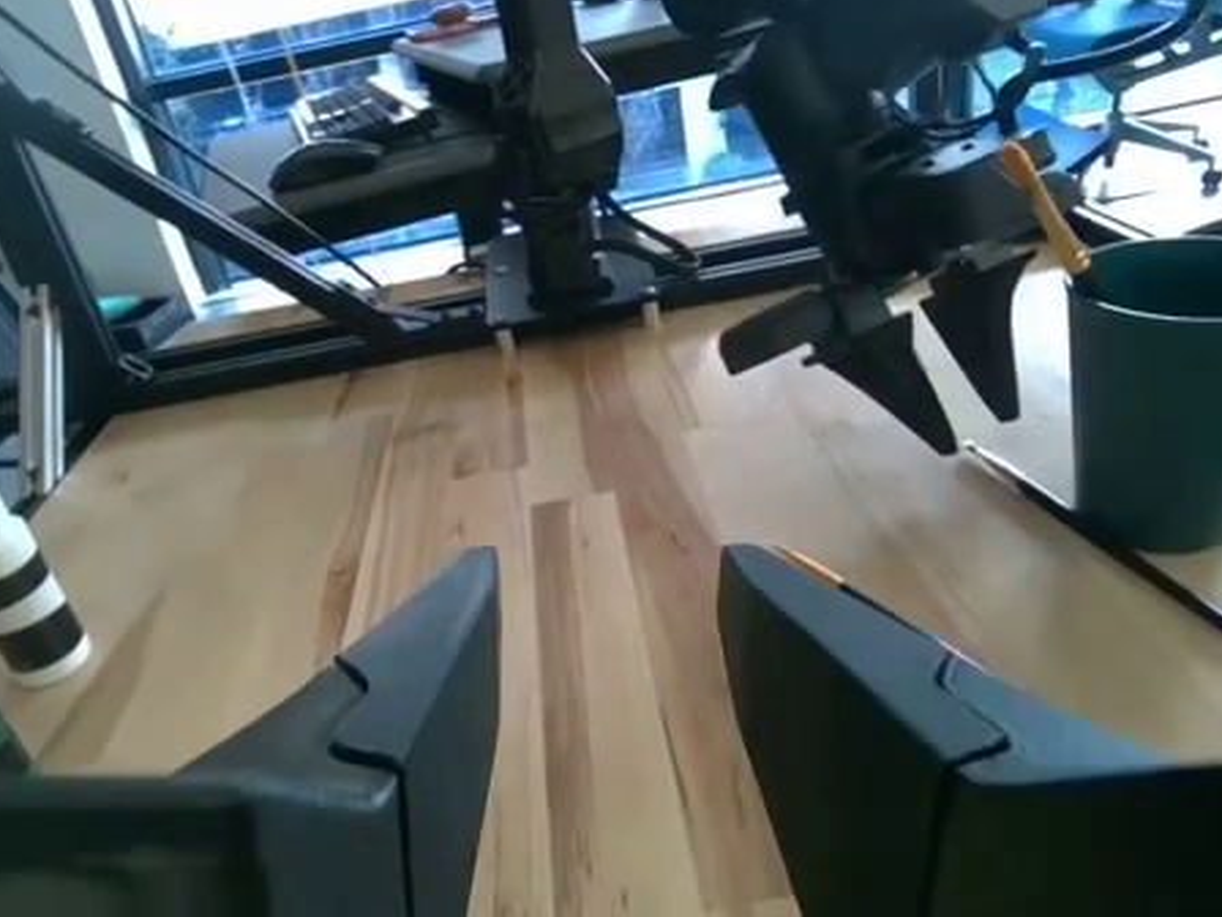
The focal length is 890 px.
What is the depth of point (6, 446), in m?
0.692
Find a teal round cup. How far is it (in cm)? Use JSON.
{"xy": [1187, 353], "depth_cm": 30.3}
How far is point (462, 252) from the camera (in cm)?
86.4
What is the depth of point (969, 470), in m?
0.420
